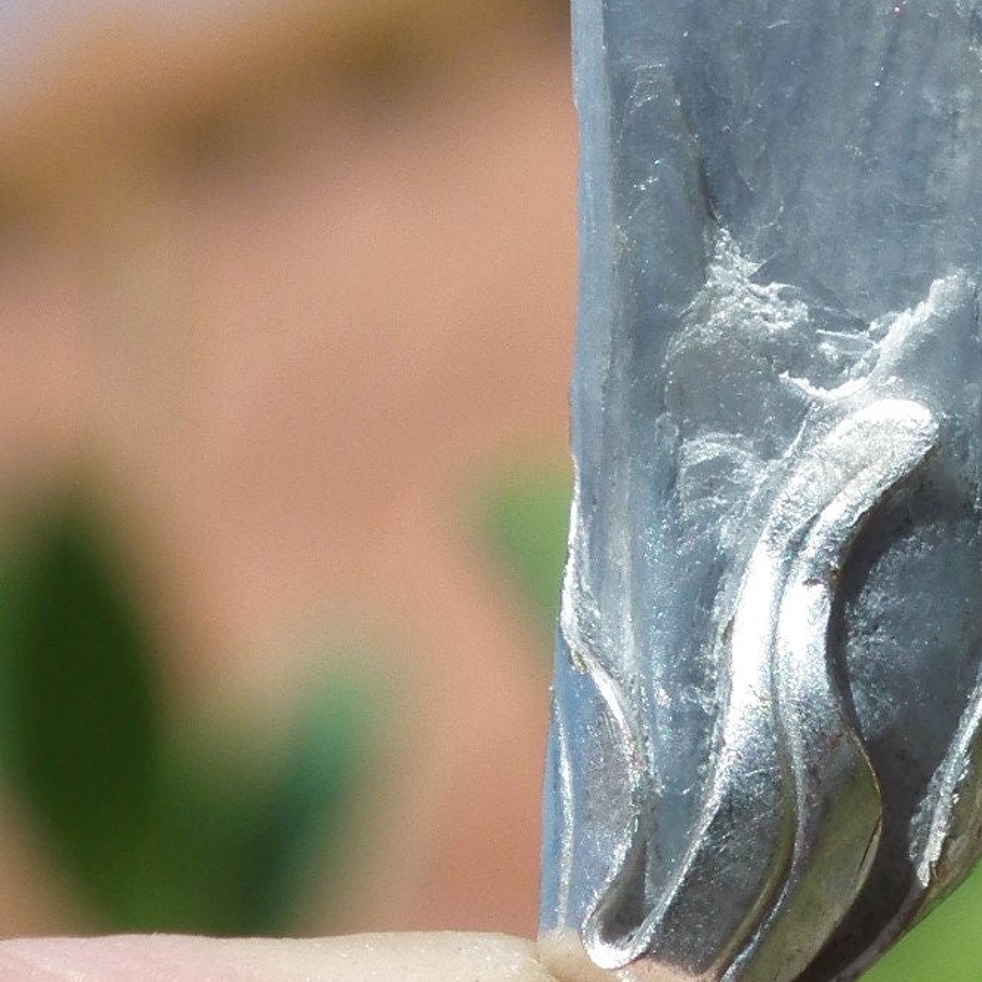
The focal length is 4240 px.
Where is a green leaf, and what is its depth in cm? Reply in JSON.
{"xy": [256, 812], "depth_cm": 66.1}
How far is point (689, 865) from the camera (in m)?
0.358
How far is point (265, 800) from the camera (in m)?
0.662
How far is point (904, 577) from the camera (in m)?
0.357
